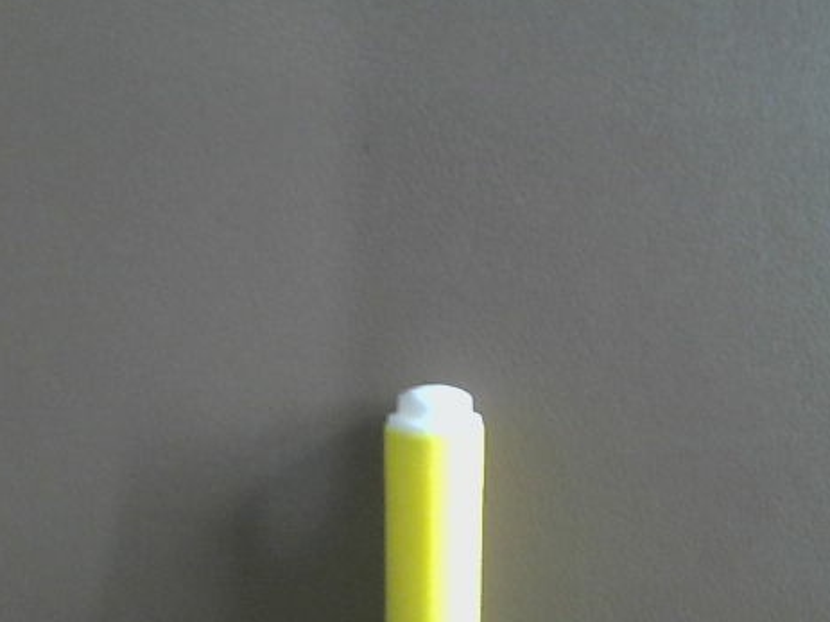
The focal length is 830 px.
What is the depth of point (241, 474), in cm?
14.3
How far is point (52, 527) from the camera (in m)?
0.143
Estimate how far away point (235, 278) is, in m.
0.139
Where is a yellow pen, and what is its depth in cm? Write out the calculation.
Location: (434, 429)
Edge pixels: (386, 603), (479, 603)
Span in pixels = 479 - 386 = 93 px
Real span ~ 1.5 cm
Depth = focal length * real span / span in pixels = 830 * 1.5 / 93 = 13.4 cm
